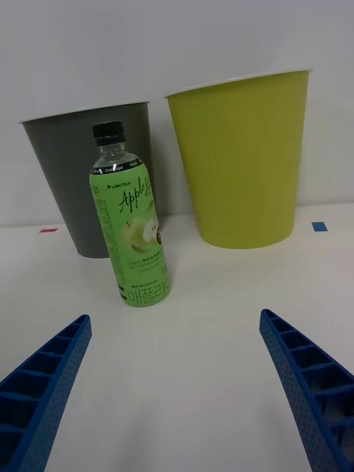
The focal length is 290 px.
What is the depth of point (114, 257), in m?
0.32
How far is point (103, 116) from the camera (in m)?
0.39
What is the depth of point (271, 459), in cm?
18.3
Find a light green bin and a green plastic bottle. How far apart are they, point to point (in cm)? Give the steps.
Light green bin: at (240, 158), depth ≈ 37.8 cm
Green plastic bottle: at (130, 221), depth ≈ 30.0 cm
Offset across the image ≈ 15.6 cm
Depth offset = 37.8 − 30.0 = 7.8 cm
Straight-line distance = √(offset across the image² + depth offset²) = √(15.6² + 7.8²) = 17.4 cm
